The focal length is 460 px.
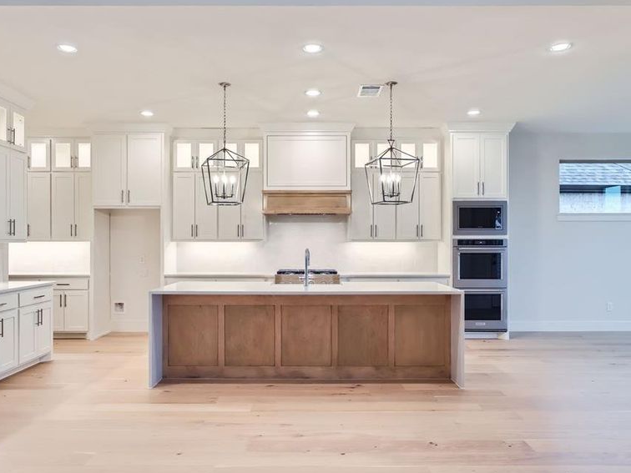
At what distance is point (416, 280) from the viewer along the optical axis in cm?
594

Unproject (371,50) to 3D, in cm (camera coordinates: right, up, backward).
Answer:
(44, 146, -360)

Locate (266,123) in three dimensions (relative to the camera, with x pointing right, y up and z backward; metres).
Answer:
(-0.63, 1.45, -5.89)

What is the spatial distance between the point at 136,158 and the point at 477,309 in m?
4.83

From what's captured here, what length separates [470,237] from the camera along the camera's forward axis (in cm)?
596

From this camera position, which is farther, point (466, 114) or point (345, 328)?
point (466, 114)

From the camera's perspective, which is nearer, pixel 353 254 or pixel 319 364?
pixel 319 364

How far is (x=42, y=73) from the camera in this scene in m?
4.05

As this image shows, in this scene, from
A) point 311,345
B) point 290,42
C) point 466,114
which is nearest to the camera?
point 290,42

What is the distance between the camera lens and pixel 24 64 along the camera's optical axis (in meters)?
3.84

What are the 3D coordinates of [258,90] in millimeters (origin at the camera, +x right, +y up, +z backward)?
(-575, 1464, -4572)

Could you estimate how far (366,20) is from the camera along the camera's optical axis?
10.2ft

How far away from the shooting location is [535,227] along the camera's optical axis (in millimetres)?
6484

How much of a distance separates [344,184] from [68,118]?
3.54 metres

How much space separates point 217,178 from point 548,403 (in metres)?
3.26

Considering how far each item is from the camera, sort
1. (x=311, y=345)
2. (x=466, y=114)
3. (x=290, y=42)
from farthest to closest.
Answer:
(x=466, y=114) → (x=311, y=345) → (x=290, y=42)

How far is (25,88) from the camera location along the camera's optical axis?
4429 millimetres

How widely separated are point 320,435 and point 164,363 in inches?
72.7

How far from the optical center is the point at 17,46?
3.47m

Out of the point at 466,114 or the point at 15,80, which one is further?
the point at 466,114

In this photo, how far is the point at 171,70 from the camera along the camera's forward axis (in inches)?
157

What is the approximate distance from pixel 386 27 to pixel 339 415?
2.79 metres

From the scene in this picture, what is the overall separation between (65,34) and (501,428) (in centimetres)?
413
